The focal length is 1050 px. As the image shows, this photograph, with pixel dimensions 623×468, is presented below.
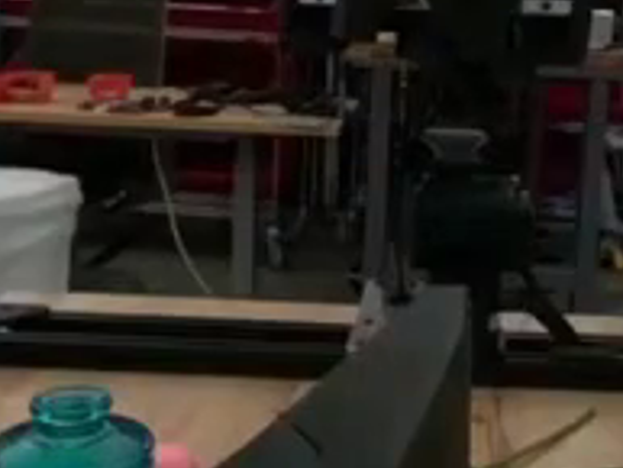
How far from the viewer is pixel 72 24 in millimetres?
3459

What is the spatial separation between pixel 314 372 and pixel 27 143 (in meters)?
2.544

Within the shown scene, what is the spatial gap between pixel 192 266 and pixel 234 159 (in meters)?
0.472

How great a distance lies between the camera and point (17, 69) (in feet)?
10.526

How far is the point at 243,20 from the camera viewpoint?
12.229ft

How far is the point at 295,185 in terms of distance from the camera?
3801 mm

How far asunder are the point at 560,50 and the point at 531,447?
25.9cm

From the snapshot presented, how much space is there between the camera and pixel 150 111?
2.922m

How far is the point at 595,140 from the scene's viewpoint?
2824mm

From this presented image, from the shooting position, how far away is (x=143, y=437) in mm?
502

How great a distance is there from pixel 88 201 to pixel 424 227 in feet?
8.723

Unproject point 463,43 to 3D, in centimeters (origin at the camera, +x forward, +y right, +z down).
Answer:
(56.7, 8.4, -10.5)

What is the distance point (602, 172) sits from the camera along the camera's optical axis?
290.6 centimetres

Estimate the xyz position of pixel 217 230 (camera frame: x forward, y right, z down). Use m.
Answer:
(3.690, -0.299, -0.017)

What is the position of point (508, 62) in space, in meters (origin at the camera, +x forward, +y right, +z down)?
(0.568, 0.110, -0.095)

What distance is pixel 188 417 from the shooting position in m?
0.726
